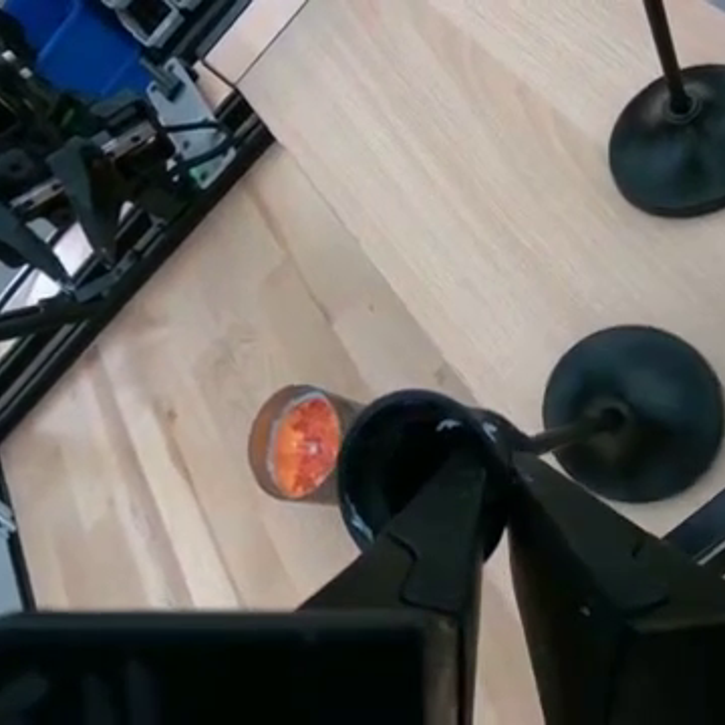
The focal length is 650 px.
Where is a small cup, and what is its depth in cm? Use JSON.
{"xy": [305, 419], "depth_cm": 44.2}
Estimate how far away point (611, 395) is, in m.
0.25
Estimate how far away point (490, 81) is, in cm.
33.8
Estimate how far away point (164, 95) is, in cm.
70.5
